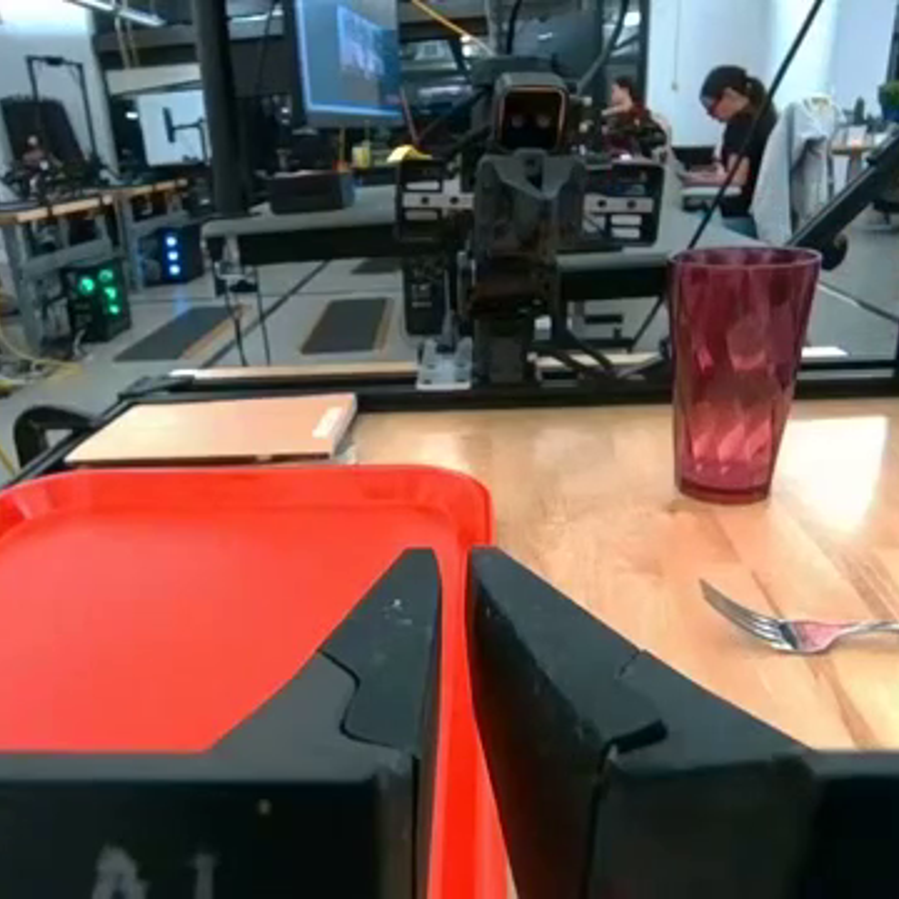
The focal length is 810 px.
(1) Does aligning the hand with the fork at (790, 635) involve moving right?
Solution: Yes.
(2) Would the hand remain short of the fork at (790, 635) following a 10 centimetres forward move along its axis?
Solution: Yes.
